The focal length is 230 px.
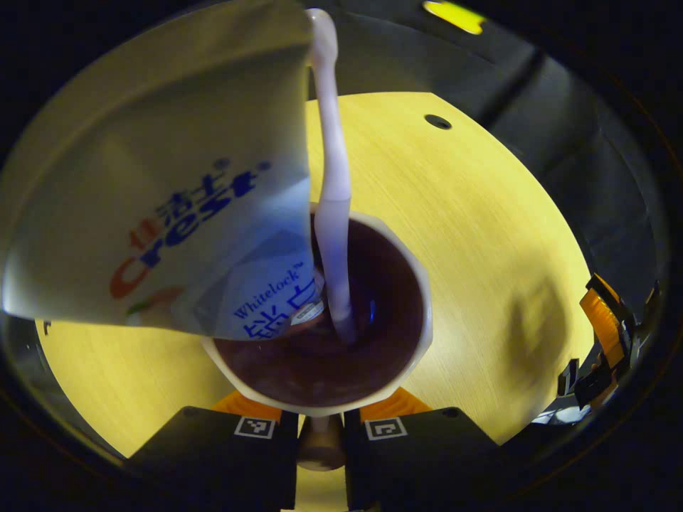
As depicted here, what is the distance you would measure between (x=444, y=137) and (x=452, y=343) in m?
0.34

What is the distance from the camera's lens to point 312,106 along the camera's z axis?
0.29m

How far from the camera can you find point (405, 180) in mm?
253

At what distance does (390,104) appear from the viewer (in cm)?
31.7

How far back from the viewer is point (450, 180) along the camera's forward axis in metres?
0.27

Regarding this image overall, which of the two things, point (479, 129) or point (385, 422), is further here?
point (479, 129)

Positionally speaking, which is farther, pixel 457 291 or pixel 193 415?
pixel 457 291

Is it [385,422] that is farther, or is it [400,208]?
[400,208]

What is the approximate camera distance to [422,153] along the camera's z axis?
0.906 ft

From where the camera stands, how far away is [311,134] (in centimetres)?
26.8

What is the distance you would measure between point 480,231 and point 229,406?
30.1 centimetres

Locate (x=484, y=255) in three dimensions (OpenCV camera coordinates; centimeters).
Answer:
(17.1, -0.2, 23.4)

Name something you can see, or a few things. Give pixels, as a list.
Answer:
- pale toothbrush (332, 185)
- white toothpaste tube (168, 200)
- pale cup (325, 361)

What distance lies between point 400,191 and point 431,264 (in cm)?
9.9

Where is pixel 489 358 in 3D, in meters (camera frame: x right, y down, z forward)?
(0.174, 0.130, 0.196)

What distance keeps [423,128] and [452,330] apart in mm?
335

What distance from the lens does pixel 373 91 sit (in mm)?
320

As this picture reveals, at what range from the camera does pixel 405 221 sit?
0.23 metres
